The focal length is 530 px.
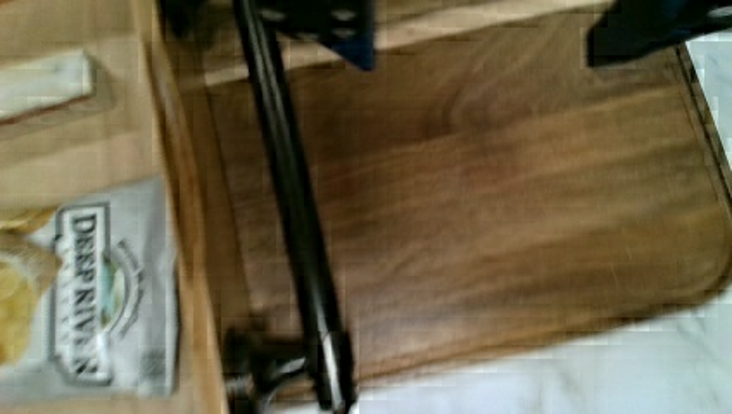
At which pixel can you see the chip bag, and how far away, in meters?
(85, 285), 0.303 meters

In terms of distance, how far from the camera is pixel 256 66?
1.006ft

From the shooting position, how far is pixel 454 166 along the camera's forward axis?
368 millimetres

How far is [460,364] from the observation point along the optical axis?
34.3 cm

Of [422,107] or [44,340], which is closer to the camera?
[44,340]

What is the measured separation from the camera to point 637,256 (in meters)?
0.357

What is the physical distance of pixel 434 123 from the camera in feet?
1.228

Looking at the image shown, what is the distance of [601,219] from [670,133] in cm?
8.0

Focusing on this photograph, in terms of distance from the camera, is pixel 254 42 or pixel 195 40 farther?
pixel 195 40

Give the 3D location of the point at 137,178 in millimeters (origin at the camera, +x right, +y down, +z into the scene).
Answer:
(-154, -15, 347)

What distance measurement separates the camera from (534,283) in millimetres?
353

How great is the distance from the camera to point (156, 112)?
271 millimetres

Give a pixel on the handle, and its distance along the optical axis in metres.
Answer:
(289,199), 0.291 metres

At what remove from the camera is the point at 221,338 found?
0.260 meters

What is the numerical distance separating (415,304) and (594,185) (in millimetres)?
148

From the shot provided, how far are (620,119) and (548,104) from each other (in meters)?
0.051

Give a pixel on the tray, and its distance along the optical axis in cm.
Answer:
(518, 207), 36.3 cm

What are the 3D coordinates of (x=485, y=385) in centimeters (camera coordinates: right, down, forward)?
(7.3, 12.1, 35.1)

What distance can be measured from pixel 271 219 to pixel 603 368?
9.49 inches
